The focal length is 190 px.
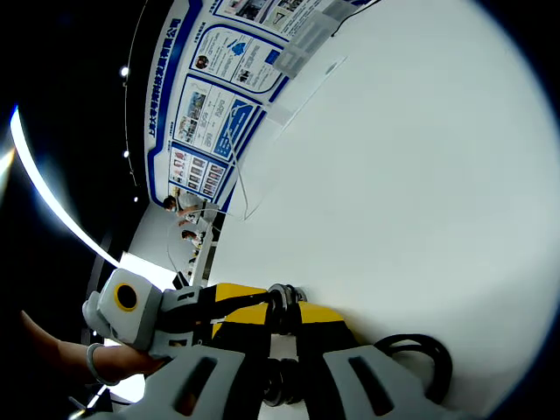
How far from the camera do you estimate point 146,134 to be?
2.228 metres

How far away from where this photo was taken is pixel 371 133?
13.1 centimetres

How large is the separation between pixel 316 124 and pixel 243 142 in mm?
2418

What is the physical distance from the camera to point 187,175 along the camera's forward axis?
300.7 centimetres

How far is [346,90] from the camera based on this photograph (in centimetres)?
20.1

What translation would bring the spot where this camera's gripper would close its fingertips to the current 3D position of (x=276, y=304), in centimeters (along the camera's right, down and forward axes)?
(-0.9, 0.4, 0.3)

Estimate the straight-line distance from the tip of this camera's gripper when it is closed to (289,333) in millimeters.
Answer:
31

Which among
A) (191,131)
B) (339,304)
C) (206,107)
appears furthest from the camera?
(191,131)

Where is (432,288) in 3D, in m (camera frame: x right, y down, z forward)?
(0.065, 0.031, 0.056)

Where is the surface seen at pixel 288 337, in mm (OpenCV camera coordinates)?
(4, 98, 128)

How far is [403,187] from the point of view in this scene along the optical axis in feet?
0.296

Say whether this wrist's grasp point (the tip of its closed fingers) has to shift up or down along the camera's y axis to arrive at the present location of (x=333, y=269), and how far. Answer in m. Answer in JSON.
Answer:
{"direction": "up", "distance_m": 0.026}

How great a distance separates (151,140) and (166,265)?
284.9cm

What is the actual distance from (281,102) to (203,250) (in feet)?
5.575

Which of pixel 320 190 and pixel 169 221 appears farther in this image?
pixel 169 221

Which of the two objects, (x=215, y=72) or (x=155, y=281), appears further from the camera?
(x=155, y=281)

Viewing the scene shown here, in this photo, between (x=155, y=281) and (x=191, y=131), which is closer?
(x=191, y=131)

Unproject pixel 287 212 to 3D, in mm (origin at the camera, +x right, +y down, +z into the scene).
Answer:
(5, -5, 225)

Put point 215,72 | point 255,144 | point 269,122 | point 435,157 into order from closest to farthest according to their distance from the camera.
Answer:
point 435,157 → point 269,122 → point 255,144 → point 215,72

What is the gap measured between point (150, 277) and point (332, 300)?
15.672 feet

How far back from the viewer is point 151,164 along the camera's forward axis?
2.798 meters

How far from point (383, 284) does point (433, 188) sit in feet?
0.185

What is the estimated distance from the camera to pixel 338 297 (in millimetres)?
106

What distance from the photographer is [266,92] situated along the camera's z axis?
70.16 inches

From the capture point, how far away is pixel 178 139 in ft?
7.699

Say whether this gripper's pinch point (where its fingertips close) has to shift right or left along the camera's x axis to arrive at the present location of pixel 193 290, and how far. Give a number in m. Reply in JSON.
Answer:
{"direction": "left", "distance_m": 0.094}

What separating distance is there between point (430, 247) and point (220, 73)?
7.629 ft
